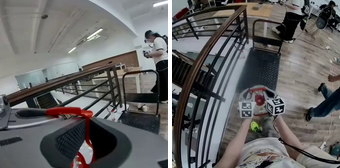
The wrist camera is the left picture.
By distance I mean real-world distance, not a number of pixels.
Please determine how far apart the spot at pixel (50, 85) and the spot at pixel (119, 118) are. No need to be exact. Answer: My estimate is 1.1 meters.
What distance separates the spot at pixel (127, 71) from the camera? No need to be exact. Answer: It's about 1.4 meters away.
Would you say the spot at pixel (50, 85) sits under 0.89 meters away from the camera? Answer: yep
